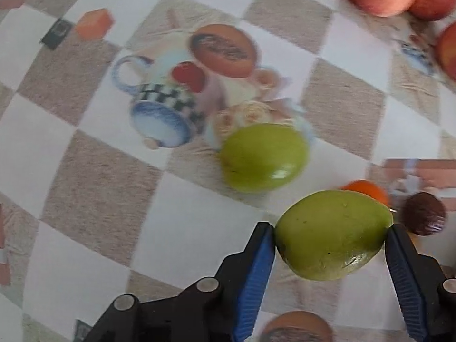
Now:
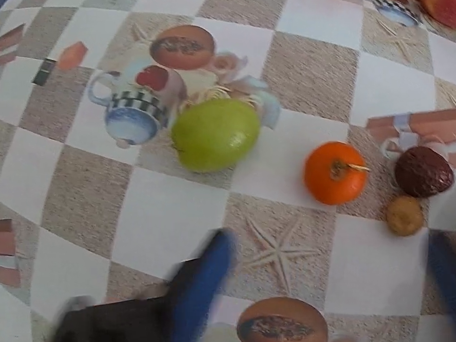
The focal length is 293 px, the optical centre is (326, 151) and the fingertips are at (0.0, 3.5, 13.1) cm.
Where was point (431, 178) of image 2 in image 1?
[433, 222]
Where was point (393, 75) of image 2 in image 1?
[410, 122]
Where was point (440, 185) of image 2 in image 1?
[437, 227]
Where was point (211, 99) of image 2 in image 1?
[253, 116]
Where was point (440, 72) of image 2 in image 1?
[445, 125]
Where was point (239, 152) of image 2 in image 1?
[288, 180]
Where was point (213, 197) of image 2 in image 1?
[246, 215]
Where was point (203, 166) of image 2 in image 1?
[252, 188]
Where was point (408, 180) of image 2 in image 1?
[415, 221]
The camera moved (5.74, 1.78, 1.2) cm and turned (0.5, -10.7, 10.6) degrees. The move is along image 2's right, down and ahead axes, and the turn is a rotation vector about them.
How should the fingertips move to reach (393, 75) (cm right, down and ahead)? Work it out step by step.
In image 1: (410, 122)
Lens distortion: small
Corrected for the turn = (410, 122) rotated by (-0.5, 10.7, -10.6) degrees = (466, 101)
Shift in x = 466 - 393 = 73 px
Pixels from centre = 466 - 326 = 140 px
Depth = (focal length × move right - pixels from centre × move ahead) / shift = (293 × 5.74 - 140 × 1.2) / 73 = (1681.82 - 168) / 73 = 1513.82 / 73 = 20.7 cm
Right of the camera ≈ 4.9 cm
Down from the camera ≈ -5.6 cm
From the fingertips = (right, down, depth) - fingertips = (4.9, -5.6, 20.7) - (0.0, 3.5, 13.1) = (4.9, -9.1, 7.6) cm
Is that point where the fingertips would close? no
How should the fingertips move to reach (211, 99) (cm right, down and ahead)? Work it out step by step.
In image 1: (253, 116)
Lens distortion: small
Corrected for the turn = (253, 116) rotated by (-0.5, 10.7, -10.6) degrees = (304, 128)
Shift in x = 304 - 211 = 93 px
Pixels from centre = 304 - 326 = -22 px
Depth = (focal length × move right - pixels from centre × move ahead) / shift = (293 × 5.74 - (-22) × 1.2) / 93 = (1681.82 - (-26.4)) / 93 = 1708.22 / 93 = 18.4 cm
Right of the camera ≈ -7.7 cm
Down from the camera ≈ -3.5 cm
From the fingertips = (right, down, depth) - fingertips = (-7.7, -3.5, 18.4) - (0.0, 3.5, 13.1) = (-7.7, -7.0, 5.3) cm
Is that point where the fingertips would close? no
